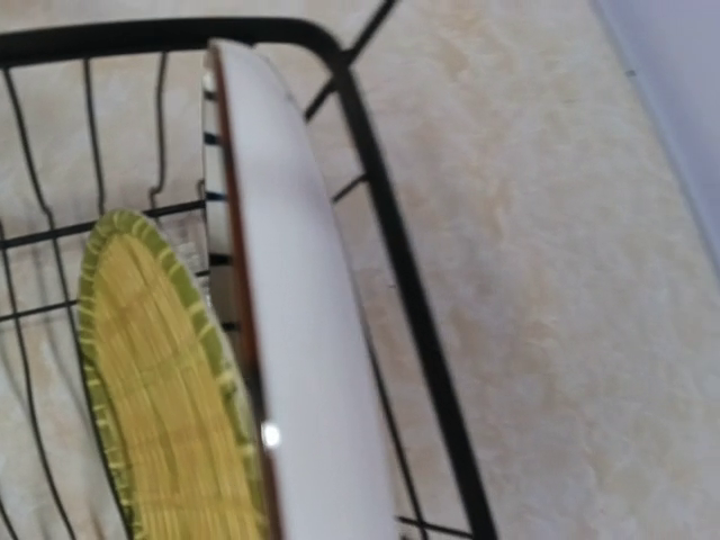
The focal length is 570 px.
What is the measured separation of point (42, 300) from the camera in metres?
0.281

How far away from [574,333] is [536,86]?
0.197 meters

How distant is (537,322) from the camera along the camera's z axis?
38.6 centimetres

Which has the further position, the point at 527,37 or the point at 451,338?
the point at 527,37

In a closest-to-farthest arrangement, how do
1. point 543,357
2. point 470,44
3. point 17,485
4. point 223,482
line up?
point 223,482 < point 17,485 < point 543,357 < point 470,44

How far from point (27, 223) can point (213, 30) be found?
0.174 m

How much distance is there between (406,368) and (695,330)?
0.279 m

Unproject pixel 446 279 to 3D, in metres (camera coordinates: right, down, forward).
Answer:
(0.059, 0.006, 0.367)

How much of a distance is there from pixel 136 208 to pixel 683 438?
0.437 metres

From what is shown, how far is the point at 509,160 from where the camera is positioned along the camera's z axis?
408 mm

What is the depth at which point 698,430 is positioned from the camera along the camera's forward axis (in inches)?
16.68

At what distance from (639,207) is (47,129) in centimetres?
44.1

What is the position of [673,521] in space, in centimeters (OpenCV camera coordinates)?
(25.1, 19.8, 39.6)

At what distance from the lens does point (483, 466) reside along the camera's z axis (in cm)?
34.8

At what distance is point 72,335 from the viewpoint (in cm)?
28.2

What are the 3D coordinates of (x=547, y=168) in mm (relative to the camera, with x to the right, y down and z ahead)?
(147, -78, 421)

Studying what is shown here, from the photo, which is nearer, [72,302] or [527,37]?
[72,302]

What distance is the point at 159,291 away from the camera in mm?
198

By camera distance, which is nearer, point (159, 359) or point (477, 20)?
point (159, 359)

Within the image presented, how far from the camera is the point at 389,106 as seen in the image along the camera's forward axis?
1.251ft

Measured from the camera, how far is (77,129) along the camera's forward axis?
0.305 meters

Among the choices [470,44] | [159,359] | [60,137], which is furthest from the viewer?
[470,44]

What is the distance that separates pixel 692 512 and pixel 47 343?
1.574 feet
